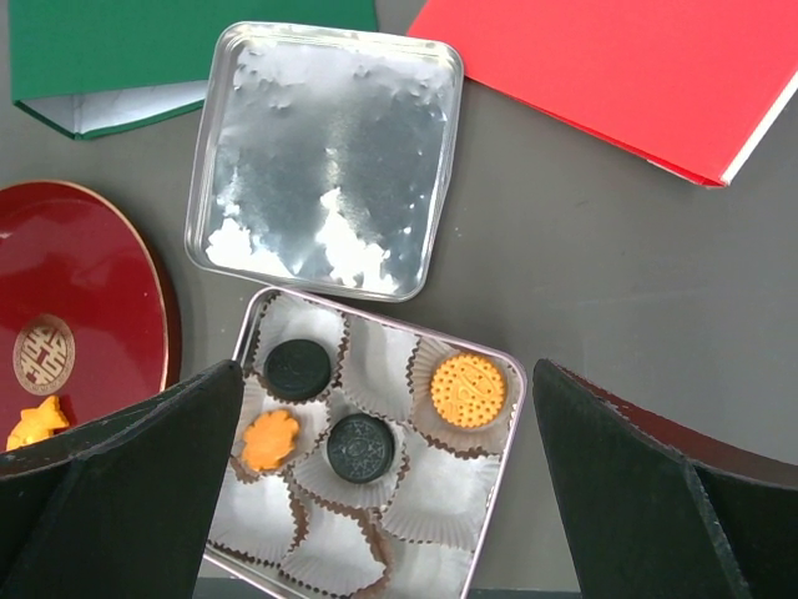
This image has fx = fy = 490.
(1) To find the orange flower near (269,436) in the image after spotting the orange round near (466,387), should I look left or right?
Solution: left
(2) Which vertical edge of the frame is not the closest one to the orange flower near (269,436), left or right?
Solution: right
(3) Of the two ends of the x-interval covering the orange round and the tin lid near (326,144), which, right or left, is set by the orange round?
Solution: right
